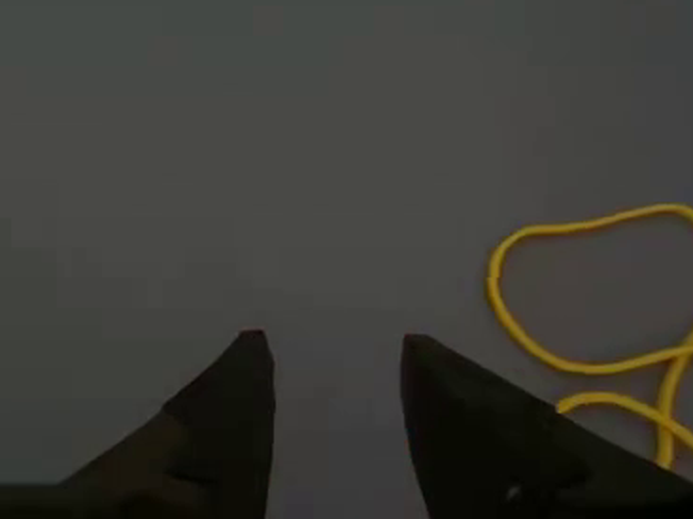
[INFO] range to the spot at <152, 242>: 6 inches.
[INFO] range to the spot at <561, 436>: 3 inches.
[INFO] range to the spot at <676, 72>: 7 inches.
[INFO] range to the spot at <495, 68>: 7 inches.
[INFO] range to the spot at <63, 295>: 6 inches.
